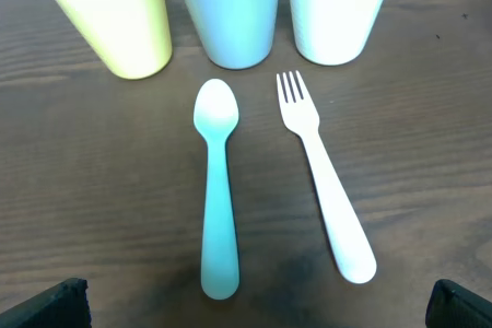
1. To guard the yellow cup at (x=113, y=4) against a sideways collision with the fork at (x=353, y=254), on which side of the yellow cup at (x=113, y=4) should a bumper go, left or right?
right
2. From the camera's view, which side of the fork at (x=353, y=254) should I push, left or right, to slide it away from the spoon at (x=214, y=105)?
left
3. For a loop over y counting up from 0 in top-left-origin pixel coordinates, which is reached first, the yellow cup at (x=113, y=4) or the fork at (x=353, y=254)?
the yellow cup
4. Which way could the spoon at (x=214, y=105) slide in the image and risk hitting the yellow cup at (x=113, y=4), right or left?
left
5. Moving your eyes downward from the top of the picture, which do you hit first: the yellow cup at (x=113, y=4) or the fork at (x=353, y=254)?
the yellow cup
